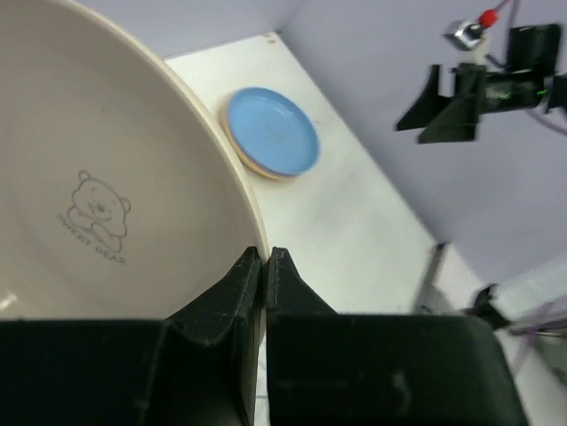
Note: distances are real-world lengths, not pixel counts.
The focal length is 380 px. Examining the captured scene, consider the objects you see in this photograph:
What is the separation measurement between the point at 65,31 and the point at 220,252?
100 mm

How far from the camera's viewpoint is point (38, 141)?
172 mm

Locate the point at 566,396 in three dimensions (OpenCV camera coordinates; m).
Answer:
(0.854, 0.553, 1.126)

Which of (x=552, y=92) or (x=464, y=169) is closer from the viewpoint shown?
(x=552, y=92)

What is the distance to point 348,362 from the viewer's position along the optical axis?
0.03 metres

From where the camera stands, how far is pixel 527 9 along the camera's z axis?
740 millimetres

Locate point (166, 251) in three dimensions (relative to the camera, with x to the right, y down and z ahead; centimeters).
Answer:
(-5.4, 1.7, 17.1)

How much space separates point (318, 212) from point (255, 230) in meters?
0.63

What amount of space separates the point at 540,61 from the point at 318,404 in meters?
0.66

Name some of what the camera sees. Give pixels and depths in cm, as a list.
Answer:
- cream plate [86, 171]: 17.0 cm

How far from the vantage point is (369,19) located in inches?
35.04

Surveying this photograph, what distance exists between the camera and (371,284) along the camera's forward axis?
30.36 inches

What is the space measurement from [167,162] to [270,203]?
1.748 feet

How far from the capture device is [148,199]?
163 mm

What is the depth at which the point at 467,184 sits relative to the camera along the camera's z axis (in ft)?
3.12

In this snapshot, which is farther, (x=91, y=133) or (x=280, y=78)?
(x=280, y=78)

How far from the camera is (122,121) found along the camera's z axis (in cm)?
14.9

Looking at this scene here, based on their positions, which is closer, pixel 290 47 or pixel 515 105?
pixel 515 105
